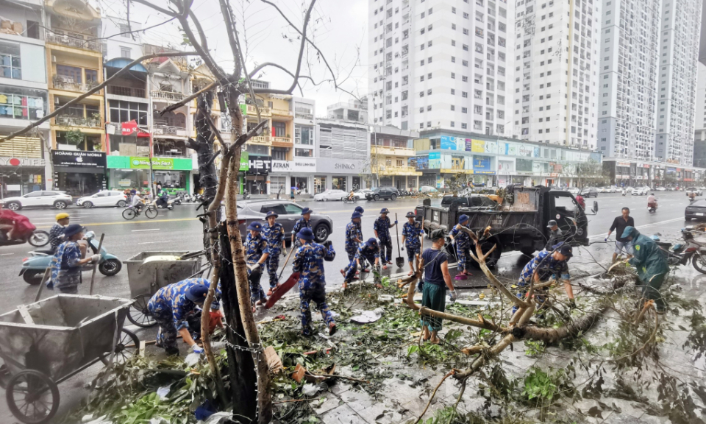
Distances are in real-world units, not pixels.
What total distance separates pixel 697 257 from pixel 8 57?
34.6 m

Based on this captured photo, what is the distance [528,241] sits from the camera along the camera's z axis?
9703 millimetres

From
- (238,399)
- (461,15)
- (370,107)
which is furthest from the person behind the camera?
(370,107)

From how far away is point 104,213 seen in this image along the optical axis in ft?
68.7

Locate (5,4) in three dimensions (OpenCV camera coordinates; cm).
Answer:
(-431, -257, 461)

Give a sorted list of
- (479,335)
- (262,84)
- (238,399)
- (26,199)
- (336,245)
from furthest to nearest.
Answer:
(262,84) > (26,199) > (336,245) > (479,335) > (238,399)

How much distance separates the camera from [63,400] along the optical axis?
3.93 meters

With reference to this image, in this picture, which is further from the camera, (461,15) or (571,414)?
(461,15)

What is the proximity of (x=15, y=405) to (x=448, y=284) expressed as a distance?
16.2 ft

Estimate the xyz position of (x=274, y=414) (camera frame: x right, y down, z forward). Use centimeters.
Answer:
(-76, 197, 361)

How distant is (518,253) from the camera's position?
1215 cm

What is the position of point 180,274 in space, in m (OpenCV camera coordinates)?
(-2.68, 0.97, 5.77)

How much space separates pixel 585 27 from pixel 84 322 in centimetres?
10092

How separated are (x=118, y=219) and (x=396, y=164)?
37.8 m

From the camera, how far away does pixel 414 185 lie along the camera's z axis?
53.6 metres

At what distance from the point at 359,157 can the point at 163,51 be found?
4369cm

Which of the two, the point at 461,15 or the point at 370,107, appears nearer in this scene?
the point at 461,15

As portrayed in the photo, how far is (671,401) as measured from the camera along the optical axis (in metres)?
3.69

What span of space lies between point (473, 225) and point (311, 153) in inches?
1401

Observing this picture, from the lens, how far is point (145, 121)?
34.2m

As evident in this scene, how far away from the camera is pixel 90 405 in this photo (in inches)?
144

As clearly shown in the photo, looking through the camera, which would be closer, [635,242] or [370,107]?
[635,242]

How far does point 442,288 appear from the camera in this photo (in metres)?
5.30
